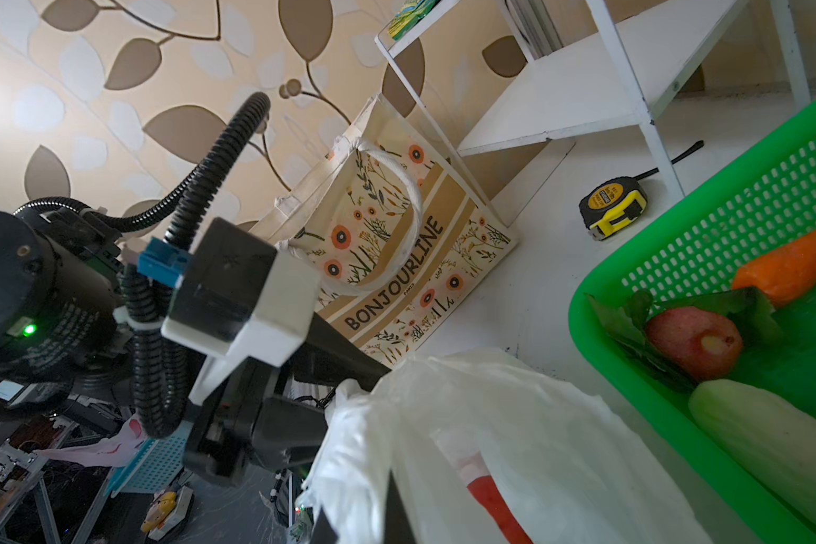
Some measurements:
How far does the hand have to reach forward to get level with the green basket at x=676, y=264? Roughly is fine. 21 cm.
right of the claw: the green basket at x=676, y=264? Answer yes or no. Yes.
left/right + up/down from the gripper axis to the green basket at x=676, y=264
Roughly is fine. 28 cm to the right; 4 cm down.
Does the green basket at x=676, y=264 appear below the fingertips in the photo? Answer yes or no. No.
